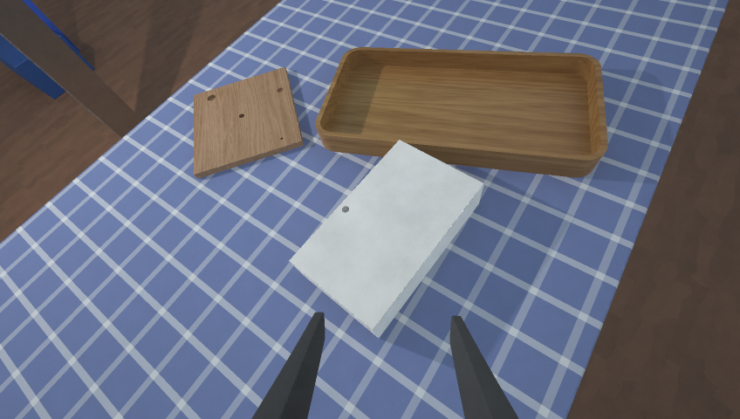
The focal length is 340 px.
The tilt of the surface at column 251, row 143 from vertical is 90 degrees.
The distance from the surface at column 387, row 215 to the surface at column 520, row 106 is 257 millimeters.
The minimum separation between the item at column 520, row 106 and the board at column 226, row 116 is 27 millimeters.
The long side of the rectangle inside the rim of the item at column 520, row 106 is 345 millimeters.
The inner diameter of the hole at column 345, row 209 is 8 millimeters.
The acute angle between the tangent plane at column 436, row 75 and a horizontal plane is 0 degrees.
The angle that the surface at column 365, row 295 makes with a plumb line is 90 degrees.
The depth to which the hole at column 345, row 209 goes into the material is 7 millimeters.
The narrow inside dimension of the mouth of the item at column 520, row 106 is 167 millimeters.
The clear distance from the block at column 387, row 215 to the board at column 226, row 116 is 138 millimeters.
